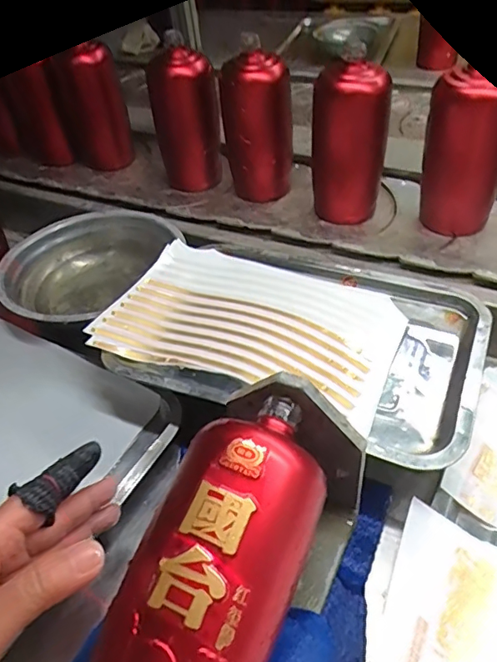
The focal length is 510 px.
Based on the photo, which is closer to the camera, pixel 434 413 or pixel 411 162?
pixel 434 413

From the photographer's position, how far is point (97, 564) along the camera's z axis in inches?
9.64

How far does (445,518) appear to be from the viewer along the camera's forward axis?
0.353m

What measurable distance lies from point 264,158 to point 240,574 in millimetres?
514

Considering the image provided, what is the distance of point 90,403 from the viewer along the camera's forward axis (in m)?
0.487

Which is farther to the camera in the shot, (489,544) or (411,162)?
(411,162)

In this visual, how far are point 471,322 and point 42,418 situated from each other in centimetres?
40.8

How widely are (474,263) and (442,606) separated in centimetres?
35.4

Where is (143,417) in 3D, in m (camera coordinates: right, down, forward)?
(-0.095, 0.078, 0.458)

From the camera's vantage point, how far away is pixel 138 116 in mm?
793

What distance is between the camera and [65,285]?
60.4 centimetres

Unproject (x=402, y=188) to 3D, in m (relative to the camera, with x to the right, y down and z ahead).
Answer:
(0.199, -0.184, 0.659)

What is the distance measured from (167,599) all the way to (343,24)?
1.214 m

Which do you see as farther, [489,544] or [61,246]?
[61,246]

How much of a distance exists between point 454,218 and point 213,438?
42.7 cm

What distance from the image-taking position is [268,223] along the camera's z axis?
0.622 m

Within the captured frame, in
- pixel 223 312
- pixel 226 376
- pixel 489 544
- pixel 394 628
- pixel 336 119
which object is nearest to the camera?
pixel 394 628

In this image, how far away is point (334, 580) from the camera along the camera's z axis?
0.339m

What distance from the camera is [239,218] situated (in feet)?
2.102

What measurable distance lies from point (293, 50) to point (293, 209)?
2.640 ft

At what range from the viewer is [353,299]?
0.478 m

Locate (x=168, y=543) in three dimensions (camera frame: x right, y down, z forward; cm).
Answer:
(-3.9, 10.4, 24.9)

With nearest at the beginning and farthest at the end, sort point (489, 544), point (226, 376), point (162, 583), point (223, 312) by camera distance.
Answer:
point (162, 583)
point (489, 544)
point (226, 376)
point (223, 312)
